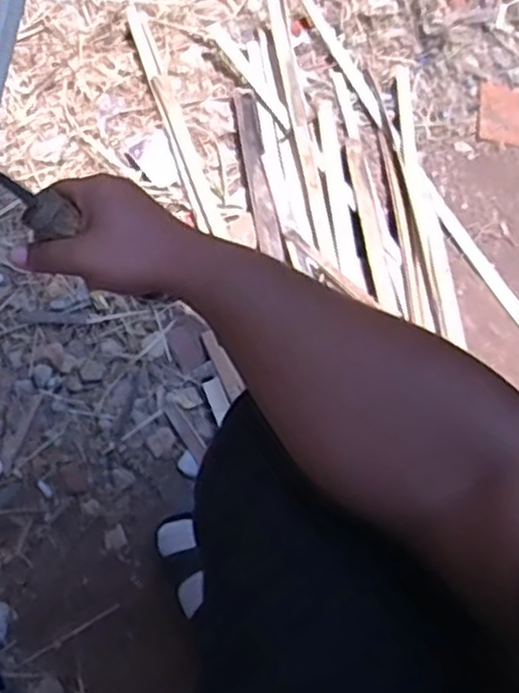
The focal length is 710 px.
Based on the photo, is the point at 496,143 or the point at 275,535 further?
the point at 496,143

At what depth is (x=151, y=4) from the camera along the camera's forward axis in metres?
1.237

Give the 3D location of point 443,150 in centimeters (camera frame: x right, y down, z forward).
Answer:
(32.5, -35.1, 125.6)

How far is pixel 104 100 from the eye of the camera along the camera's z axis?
3.673ft

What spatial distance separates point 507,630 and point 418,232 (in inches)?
32.40

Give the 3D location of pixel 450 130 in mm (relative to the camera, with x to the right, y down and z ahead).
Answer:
(346, -395, 1283)

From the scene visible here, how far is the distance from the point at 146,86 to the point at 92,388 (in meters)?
0.536

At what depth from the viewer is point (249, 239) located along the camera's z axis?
103.3cm

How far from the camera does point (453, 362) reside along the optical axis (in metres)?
0.419

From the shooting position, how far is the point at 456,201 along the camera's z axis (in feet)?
3.907

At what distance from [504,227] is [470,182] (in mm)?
108

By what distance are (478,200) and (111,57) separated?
2.200 feet

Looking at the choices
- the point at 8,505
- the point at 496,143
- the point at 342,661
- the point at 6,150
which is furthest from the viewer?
the point at 496,143

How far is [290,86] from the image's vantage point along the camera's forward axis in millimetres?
1156

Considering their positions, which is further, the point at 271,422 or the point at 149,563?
the point at 149,563

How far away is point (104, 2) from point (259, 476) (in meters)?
1.086

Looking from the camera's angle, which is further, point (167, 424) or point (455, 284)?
point (455, 284)

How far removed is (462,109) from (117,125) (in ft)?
2.116

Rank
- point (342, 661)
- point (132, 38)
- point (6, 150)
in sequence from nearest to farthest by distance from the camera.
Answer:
point (342, 661), point (6, 150), point (132, 38)

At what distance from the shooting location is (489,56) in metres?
1.393

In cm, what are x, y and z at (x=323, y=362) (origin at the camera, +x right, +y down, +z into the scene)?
(3.8, 0.9, 43.2)

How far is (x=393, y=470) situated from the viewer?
0.402 m

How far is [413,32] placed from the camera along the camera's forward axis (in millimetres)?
1334
